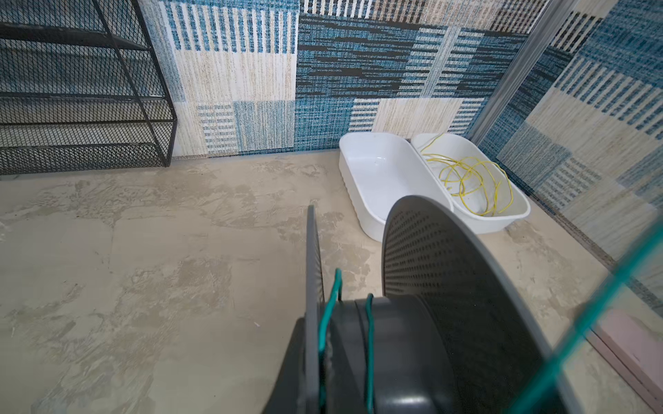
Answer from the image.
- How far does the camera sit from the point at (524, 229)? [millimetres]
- 483 millimetres
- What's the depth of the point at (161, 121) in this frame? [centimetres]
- 42.3 centimetres
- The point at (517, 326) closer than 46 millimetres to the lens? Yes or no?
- no
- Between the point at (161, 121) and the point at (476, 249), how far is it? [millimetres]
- 504 millimetres
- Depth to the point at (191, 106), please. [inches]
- 17.9 inches
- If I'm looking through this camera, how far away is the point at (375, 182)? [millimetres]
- 513 millimetres
